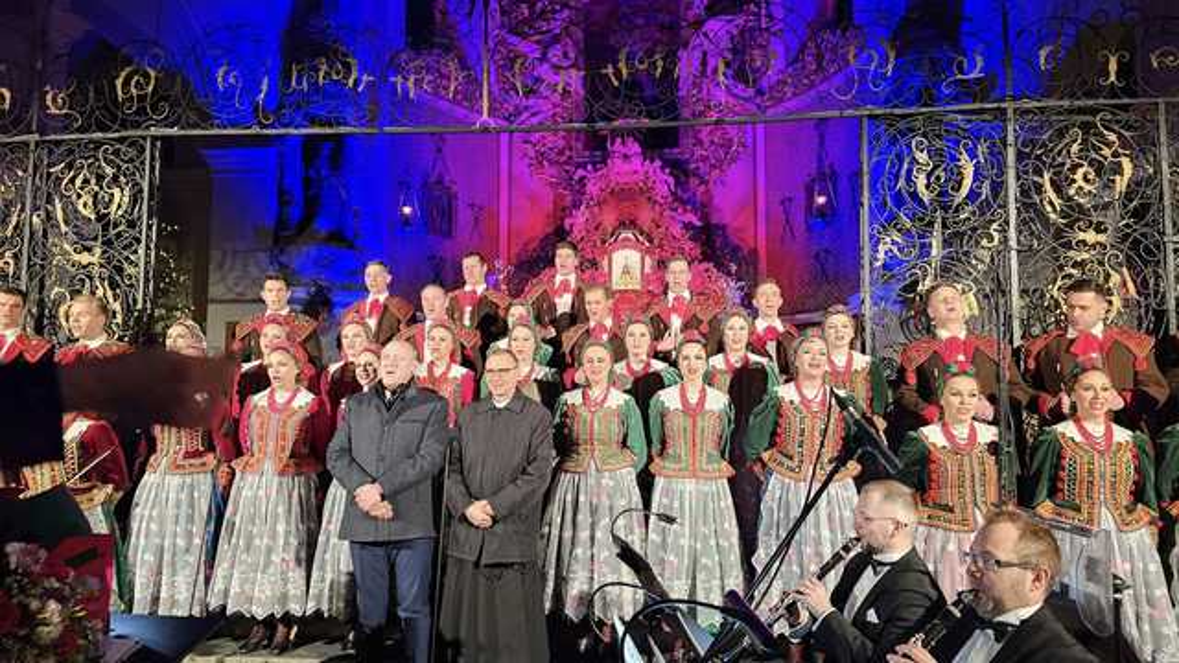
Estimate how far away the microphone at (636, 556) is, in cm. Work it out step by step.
Opposite edges: (650, 510), (650, 597)
Actual span across the line of sight ≈ 30.8 cm
Span in the image = 597 − 510 = 87 px
Focal length ≈ 1090 px
Distance = focal length × actual span ÷ span in the image = 1090 × 30.8 ÷ 87 = 385.9 cm
